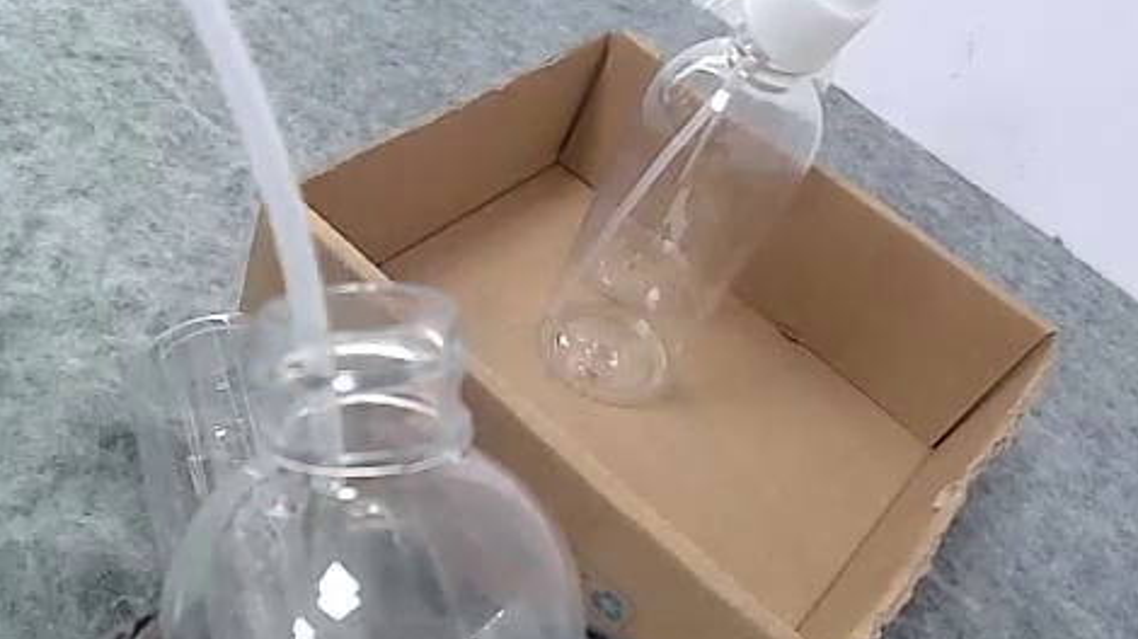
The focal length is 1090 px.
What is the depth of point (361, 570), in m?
0.114
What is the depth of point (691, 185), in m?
0.268
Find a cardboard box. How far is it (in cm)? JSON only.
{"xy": [756, 519], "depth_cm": 29.6}
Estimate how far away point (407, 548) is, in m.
0.115
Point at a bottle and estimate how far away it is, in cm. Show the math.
Pixel: (713, 163)
Endpoints: (658, 72), (811, 161)
Size in pixels = √((811 − 658)² + (161 − 72)²) = 177 px
Actual size ≈ 4.1 cm
Depth = focal length × actual size ÷ size in pixels = 1090 × 4.1 ÷ 177 = 25.2 cm
